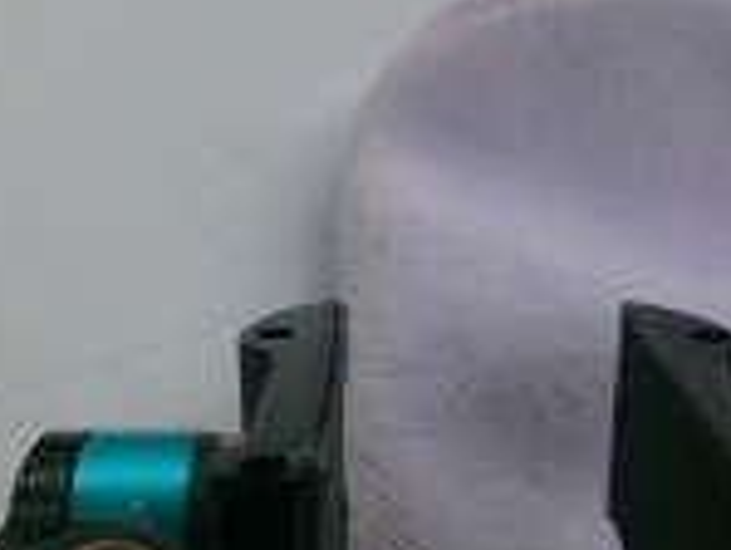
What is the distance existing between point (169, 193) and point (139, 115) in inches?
0.64

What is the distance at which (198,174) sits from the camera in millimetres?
157

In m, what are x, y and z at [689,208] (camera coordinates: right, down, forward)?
(0.050, -0.010, 0.164)

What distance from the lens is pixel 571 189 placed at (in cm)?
16.1

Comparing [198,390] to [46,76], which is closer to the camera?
[198,390]

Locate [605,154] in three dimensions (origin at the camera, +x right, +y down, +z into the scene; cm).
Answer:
(3.7, -1.8, 16.4)

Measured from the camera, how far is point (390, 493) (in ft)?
0.356

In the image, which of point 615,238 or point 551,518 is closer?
point 551,518

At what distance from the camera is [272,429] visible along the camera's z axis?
0.076 metres

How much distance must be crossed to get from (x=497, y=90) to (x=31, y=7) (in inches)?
2.97

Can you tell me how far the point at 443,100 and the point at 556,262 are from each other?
0.108ft

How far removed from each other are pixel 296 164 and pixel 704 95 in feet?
0.216

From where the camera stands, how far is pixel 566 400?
12.5 centimetres

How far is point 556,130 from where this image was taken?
164 mm

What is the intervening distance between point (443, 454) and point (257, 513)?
0.158 ft

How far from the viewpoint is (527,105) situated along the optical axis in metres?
0.164

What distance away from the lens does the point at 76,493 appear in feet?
0.255

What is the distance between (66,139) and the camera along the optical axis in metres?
0.157

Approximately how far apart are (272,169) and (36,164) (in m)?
0.034

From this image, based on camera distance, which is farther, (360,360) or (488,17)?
(488,17)

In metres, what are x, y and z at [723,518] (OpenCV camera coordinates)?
(0.026, 0.018, 0.076)
